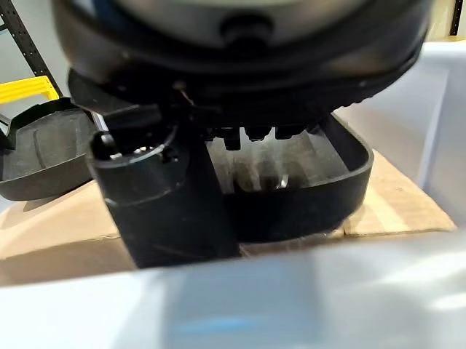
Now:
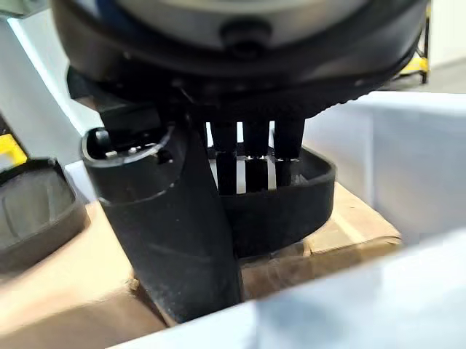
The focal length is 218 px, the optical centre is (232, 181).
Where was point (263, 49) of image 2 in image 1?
on the gripper
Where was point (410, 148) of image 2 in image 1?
out of view
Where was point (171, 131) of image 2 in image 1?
on the gripper
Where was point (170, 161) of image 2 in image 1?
on the gripper
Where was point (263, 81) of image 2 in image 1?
on the gripper
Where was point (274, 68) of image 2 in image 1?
on the gripper
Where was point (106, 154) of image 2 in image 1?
on the gripper
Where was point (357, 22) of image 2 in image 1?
on the gripper
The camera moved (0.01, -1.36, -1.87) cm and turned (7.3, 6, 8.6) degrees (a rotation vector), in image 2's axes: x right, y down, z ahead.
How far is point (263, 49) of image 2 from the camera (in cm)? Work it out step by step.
In image 1: it moves with the camera, so can't triangulate
Estimated depth ≈ 4.6 cm
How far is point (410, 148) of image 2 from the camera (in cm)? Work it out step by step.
In image 1: out of view, so can't triangulate
Estimated depth ≈ 13.5 cm
